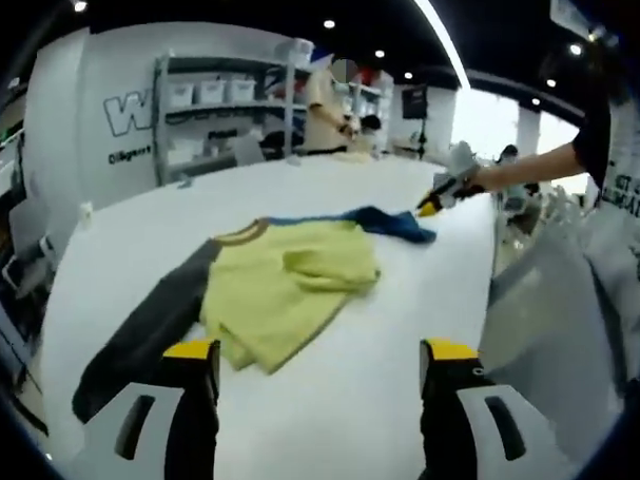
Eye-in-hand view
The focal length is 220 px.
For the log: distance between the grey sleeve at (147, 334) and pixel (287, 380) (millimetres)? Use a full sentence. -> The 3D distance between the grey sleeve at (147, 334) and pixel (287, 380) comes to 181 mm.
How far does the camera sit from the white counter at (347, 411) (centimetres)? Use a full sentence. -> Measured from the camera, the white counter at (347, 411) is 16.0 cm away.
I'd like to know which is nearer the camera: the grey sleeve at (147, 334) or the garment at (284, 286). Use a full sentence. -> Of the two, the grey sleeve at (147, 334) and the garment at (284, 286), the one nearest the camera is the grey sleeve.
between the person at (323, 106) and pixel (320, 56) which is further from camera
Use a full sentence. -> Given the person at (323, 106) and pixel (320, 56), the farther one from the lens is pixel (320, 56).
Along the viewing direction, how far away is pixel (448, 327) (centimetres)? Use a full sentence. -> Seen from the camera, pixel (448, 327) lies at a depth of 24.6 cm.
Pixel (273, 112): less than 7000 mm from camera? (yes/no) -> Yes
